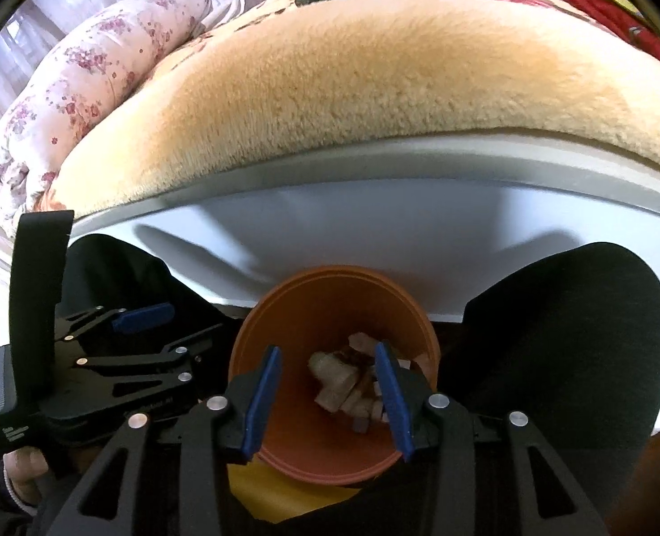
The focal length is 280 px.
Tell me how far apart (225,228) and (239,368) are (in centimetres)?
15.8

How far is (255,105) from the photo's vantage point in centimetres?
11.1

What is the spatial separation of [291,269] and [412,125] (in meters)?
0.263

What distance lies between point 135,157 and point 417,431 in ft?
0.721

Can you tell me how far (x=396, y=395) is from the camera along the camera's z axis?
0.082m

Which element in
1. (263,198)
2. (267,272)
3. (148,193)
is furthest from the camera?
(267,272)

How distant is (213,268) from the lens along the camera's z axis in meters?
0.389

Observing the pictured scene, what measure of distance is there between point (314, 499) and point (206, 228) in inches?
12.46

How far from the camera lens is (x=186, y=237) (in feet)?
0.994

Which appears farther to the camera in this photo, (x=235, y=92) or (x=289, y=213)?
(x=289, y=213)

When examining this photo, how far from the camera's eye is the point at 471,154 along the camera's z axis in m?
0.116

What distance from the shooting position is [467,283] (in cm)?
29.1

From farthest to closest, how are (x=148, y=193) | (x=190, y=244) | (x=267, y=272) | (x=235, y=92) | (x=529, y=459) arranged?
1. (x=267, y=272)
2. (x=190, y=244)
3. (x=148, y=193)
4. (x=235, y=92)
5. (x=529, y=459)

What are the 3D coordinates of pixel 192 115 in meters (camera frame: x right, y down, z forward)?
(-0.075, -0.085, 0.121)

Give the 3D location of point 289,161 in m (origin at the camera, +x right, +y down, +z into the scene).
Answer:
(-0.022, -0.058, 0.142)

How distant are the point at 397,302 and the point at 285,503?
0.843 ft

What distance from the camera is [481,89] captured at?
0.080 m

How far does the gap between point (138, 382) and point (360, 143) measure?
0.494 ft

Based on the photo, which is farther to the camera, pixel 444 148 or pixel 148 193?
pixel 148 193

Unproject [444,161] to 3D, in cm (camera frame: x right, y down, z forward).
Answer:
(5.8, -5.5, 12.5)

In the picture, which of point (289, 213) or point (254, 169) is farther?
point (289, 213)

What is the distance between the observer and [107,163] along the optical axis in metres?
0.156

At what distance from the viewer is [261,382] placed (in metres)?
0.089
